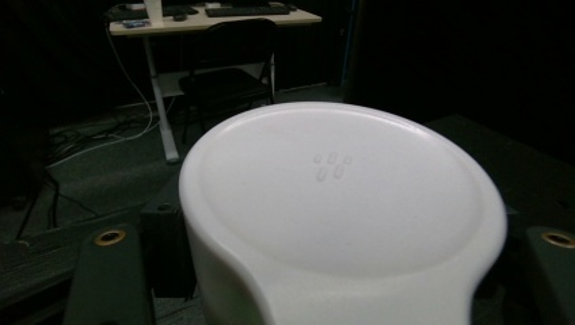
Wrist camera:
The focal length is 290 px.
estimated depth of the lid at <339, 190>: 8 centimetres
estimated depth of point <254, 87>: 163 centimetres
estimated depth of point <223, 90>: 158 centimetres
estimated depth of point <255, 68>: 201 centimetres
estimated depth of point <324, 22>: 231 centimetres
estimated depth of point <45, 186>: 155 centimetres
